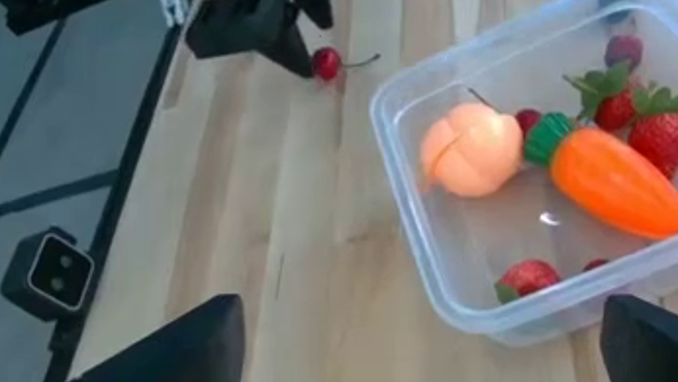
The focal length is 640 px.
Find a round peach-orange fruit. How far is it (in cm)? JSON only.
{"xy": [473, 149], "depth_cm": 33.6}
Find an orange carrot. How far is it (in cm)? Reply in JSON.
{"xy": [618, 181], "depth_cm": 29.9}
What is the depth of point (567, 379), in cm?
29.2
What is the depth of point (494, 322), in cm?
25.0
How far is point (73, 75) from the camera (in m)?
2.672
